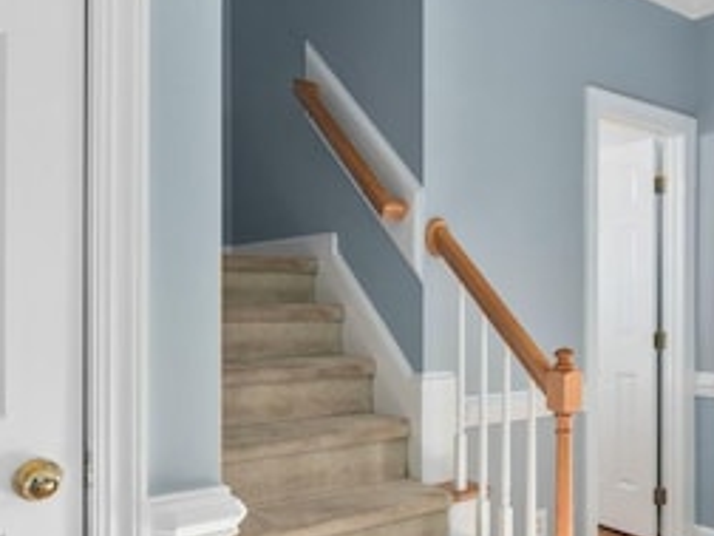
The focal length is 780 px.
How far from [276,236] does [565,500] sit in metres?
1.94

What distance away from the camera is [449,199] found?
2796 mm

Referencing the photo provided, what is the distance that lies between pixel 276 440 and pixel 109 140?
1.30 metres

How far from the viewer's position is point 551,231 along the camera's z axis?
3033mm

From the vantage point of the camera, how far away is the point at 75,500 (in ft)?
4.52

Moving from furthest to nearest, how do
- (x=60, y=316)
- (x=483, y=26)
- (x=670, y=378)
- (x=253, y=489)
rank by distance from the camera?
(x=670, y=378)
(x=483, y=26)
(x=253, y=489)
(x=60, y=316)

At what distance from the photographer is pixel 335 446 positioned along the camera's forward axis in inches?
101

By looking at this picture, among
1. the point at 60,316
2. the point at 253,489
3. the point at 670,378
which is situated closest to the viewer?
the point at 60,316

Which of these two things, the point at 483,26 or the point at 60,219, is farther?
the point at 483,26

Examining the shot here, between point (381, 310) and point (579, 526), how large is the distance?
3.85 ft

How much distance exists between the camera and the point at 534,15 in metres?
3.01

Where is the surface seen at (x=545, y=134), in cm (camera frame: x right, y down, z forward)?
(76, -53, 303)

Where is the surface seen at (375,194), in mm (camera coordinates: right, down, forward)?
(89, -259, 2833)

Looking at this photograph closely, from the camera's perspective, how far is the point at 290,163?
11.6ft

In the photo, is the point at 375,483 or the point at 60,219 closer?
the point at 60,219

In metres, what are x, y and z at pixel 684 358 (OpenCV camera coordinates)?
(1.52, 0.42, 3.40)

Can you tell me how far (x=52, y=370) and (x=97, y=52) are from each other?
513 mm

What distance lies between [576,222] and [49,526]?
2278 millimetres

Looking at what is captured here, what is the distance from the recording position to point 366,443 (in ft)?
8.61

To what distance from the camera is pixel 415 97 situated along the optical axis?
277 cm

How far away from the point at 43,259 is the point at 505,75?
2.01 m

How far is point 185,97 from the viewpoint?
4.88ft

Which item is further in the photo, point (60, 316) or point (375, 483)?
point (375, 483)
